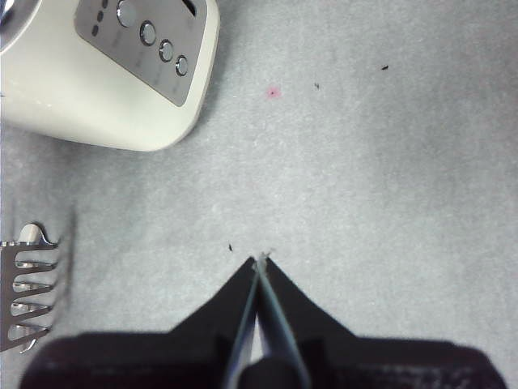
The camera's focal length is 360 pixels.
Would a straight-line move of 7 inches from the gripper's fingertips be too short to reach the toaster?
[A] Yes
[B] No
[B]
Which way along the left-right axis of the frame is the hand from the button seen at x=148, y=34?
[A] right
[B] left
[A]
